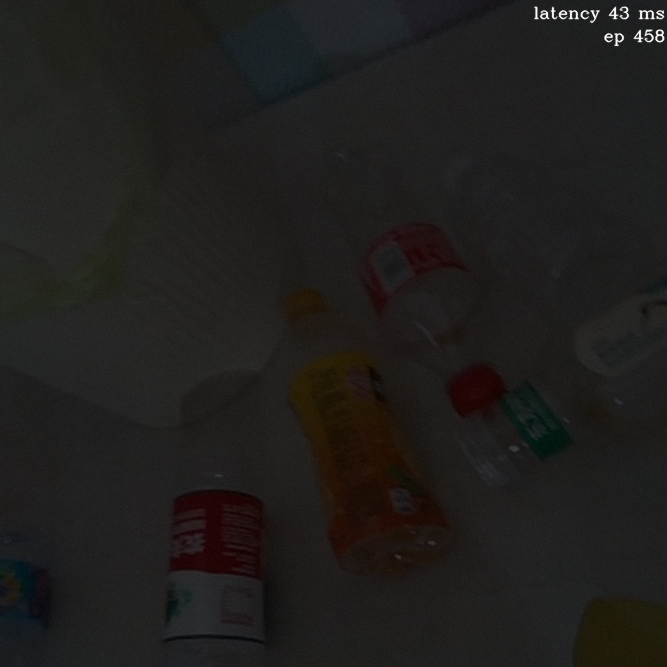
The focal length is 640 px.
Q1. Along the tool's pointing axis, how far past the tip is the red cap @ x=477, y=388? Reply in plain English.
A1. The axial distance from the jaws to the red cap @ x=477, y=388 is 9.7 inches.

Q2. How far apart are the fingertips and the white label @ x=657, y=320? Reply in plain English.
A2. The separation between the fingertips and the white label @ x=657, y=320 measures 11.0 inches.

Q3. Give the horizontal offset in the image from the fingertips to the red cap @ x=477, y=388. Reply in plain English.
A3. The lateral shift required before the jaws line up with the red cap @ x=477, y=388 is 4.9 inches to the right.

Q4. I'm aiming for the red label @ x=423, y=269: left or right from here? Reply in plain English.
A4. In this image, the red label @ x=423, y=269 sits on the gripper's right.

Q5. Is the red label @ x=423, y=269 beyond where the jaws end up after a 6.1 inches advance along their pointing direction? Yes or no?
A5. Yes.

